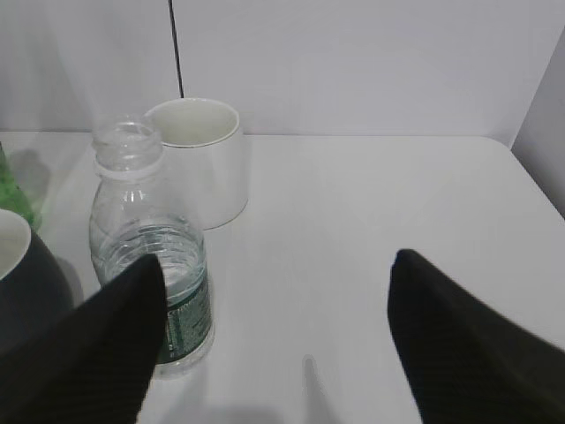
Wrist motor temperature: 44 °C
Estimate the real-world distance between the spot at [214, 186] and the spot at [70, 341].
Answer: approx. 0.277 m
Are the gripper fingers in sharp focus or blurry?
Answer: They look blurry.
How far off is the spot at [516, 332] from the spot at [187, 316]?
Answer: approx. 0.189 m
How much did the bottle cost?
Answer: Can't tell from the photo.
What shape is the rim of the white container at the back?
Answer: Round.
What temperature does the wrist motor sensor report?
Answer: The wrist motor sensor reports 44 °C.
